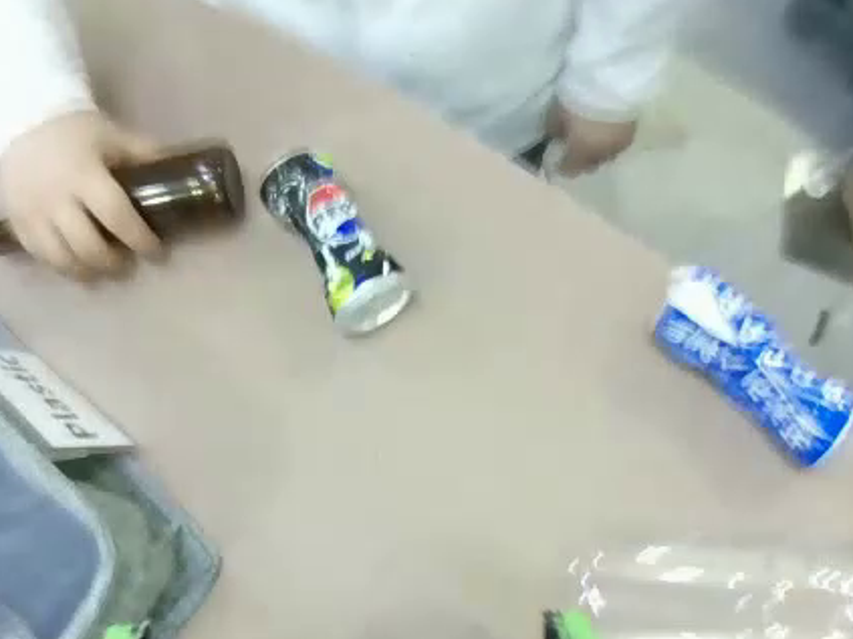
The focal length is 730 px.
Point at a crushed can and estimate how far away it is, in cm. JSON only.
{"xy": [333, 238], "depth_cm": 40.4}
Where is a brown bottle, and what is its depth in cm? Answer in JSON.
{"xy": [182, 188], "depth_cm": 43.5}
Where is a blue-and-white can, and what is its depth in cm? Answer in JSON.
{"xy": [757, 388], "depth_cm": 34.9}
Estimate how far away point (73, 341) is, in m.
0.476
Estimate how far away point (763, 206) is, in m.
1.283
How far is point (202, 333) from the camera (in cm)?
45.8
